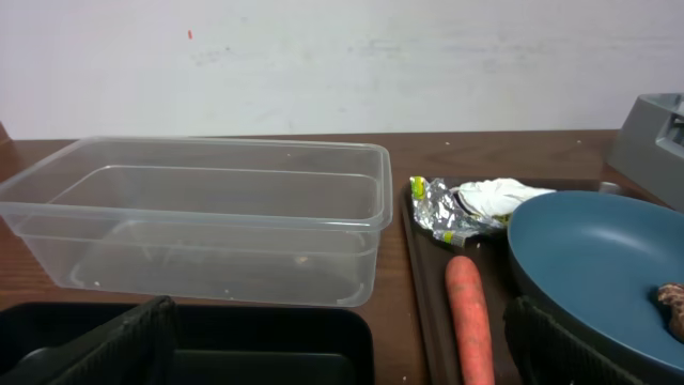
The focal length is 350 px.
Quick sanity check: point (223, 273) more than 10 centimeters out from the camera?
yes
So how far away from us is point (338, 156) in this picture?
34.8 centimeters
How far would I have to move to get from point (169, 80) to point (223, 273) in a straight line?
41.5 centimeters
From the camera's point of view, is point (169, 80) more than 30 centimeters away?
yes
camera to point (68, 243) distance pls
27.4 centimeters
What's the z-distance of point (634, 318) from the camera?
28.3 centimeters
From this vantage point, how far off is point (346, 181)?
36.4 centimeters
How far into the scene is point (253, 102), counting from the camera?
58.4 centimeters
